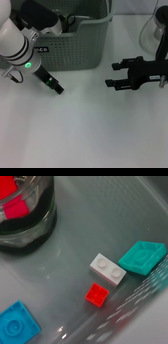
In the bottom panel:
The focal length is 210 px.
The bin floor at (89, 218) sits 23cm from the camera.
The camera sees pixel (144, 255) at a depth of 20cm.
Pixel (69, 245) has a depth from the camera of 22cm.
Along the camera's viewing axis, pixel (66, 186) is 24cm out.
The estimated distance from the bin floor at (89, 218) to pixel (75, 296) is 8cm.
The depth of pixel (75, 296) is 20cm.
